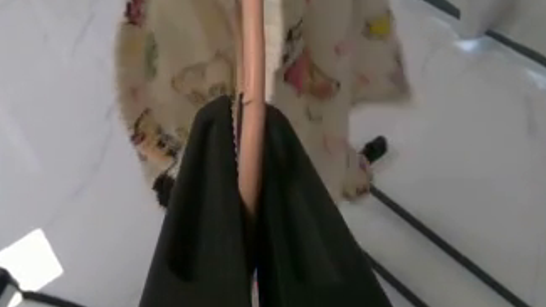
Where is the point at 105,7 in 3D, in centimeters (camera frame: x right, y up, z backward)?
(-60.8, 52.9, -187.8)

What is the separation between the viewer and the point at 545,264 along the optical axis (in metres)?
1.24

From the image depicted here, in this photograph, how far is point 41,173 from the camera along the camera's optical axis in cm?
145.2

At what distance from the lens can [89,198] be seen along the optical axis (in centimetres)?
139.4

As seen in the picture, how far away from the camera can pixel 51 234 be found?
1.33m

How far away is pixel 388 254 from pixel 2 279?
2.959 ft

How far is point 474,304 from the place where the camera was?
3.907 ft

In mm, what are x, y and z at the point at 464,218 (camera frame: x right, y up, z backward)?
(425, -147, -1311)

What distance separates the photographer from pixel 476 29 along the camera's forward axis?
160.6 centimetres

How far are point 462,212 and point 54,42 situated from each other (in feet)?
4.50

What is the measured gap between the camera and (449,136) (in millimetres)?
1454

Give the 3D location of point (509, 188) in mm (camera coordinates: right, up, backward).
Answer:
(540, -80, -1352)

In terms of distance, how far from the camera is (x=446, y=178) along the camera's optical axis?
137.8 centimetres

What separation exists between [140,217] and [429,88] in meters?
0.86

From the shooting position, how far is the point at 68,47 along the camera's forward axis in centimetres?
176.1

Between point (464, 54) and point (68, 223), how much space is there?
1.19m

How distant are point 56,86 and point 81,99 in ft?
0.40
